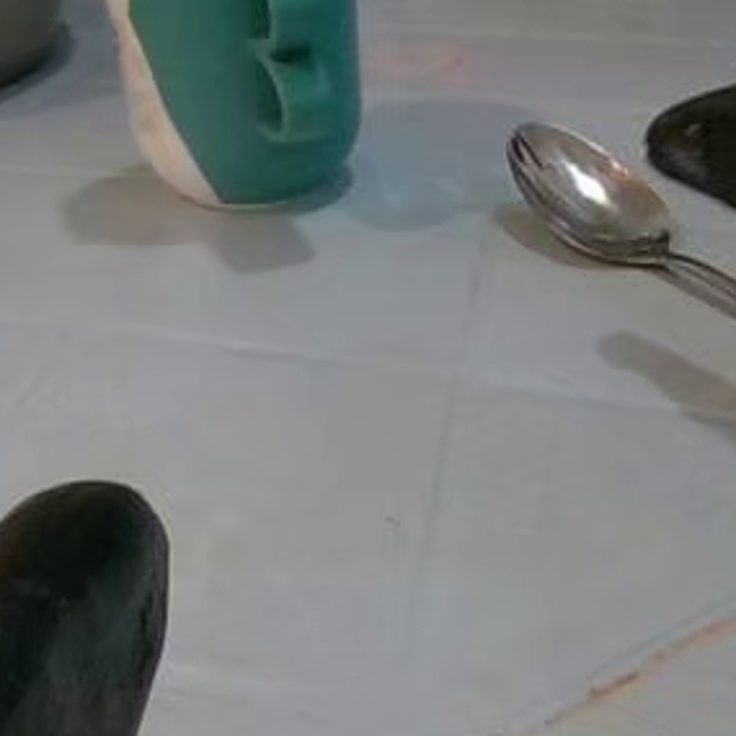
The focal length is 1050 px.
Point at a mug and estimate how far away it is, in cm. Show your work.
Pixel: (228, 32)
Endpoints: (118, 44), (358, 31)
Size in the image = √((358 - 118)² + (44 - 31)²) = 240 px
Physical size ≈ 7.1 cm
Distance from the camera = focal length · physical size / size in the image = 1050 · 7.1 / 240 = 31.1 cm
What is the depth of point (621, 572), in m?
0.202
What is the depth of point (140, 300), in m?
0.299
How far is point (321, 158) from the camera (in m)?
0.328
